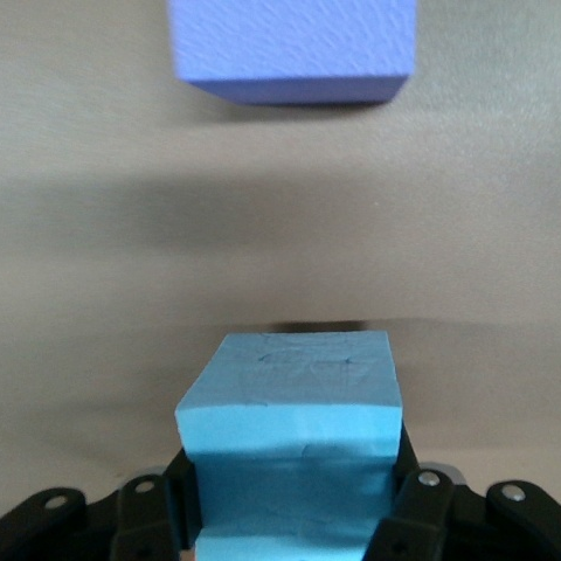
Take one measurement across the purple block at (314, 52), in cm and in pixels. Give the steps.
Actual size ≈ 5.7 cm
Endpoints: (173, 52), (415, 52)
Apparent size = 415 - 173 = 242 px
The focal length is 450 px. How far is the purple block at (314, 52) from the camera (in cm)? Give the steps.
Depth = focal length * actual size / apparent size = 450 * 5.7 / 242 = 10.6 cm
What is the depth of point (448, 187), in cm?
17.0
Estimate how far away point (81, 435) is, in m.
0.208
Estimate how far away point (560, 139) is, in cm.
16.3
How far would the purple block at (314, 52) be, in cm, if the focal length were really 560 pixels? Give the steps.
Depth = focal length * actual size / apparent size = 560 * 5.7 / 242 = 13.2 cm
